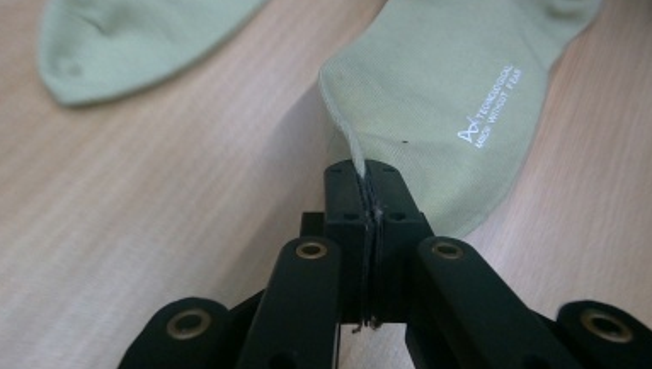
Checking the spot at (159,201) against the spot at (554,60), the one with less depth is the spot at (159,201).
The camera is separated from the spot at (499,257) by 13.5cm.
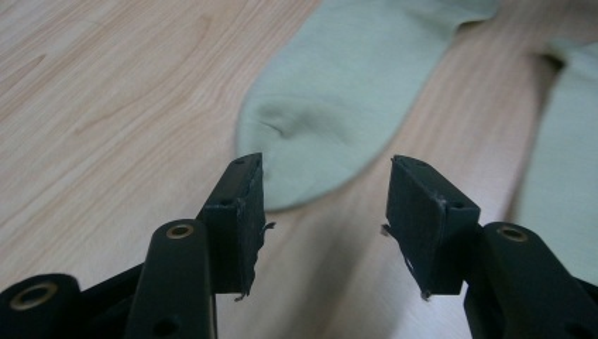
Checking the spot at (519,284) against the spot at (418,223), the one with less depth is the spot at (519,284).
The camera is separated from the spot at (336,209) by 13.2cm.
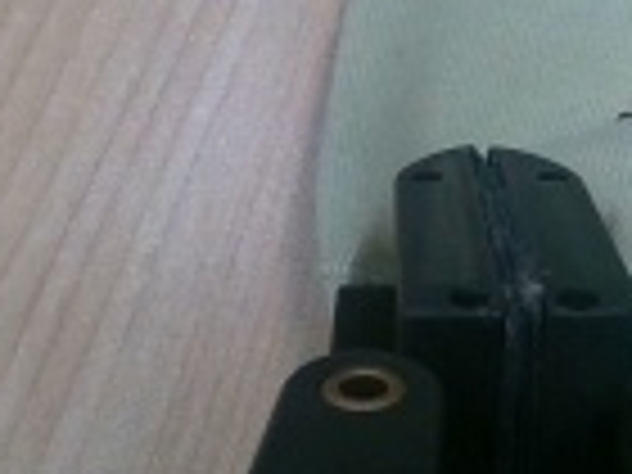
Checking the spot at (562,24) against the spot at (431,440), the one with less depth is the spot at (431,440).
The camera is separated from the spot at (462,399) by 7.7cm.
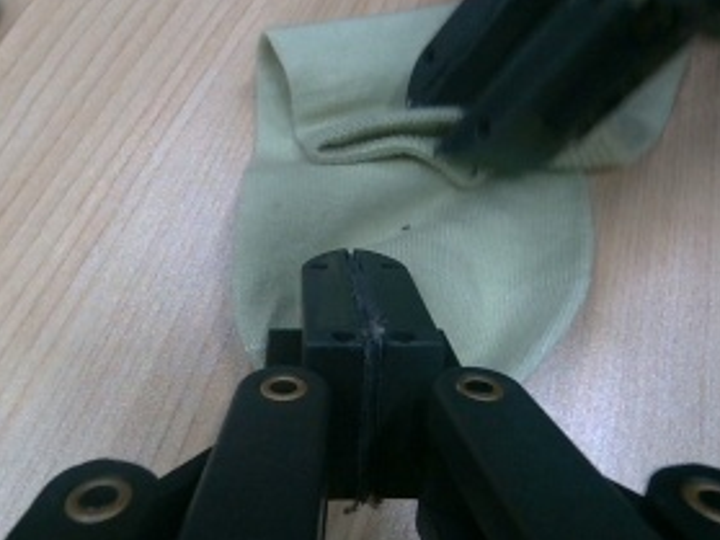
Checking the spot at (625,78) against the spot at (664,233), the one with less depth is the spot at (625,78).
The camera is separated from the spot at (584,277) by 11.2cm.
